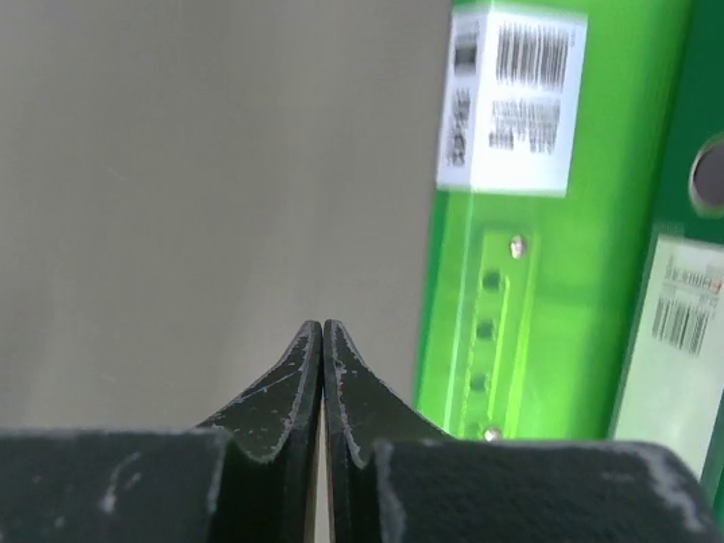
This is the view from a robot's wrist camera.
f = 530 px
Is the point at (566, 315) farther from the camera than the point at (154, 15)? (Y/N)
Y
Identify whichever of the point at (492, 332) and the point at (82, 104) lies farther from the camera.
the point at (492, 332)
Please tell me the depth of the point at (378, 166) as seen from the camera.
about 22.5 cm
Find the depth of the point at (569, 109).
about 22.2 cm
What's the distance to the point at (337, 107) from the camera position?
about 21.8 cm
